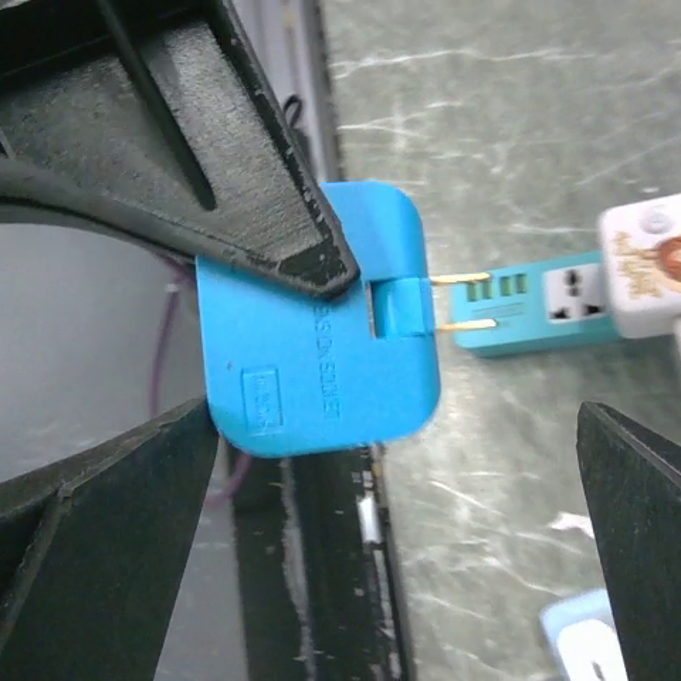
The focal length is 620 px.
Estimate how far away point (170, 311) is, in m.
0.527
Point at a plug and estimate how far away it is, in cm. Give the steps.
Position in the image: (314, 342)
Edge pixels: (201, 330), (433, 305)
Apparent size = sqrt((433 - 201)^2 + (330 - 305)^2) = 233 px
Physical size: about 5.5 cm
Depth = focal length * physical size / apparent size = 620 * 5.5 / 233 = 14.6 cm
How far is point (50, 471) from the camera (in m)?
0.097
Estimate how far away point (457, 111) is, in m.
0.462
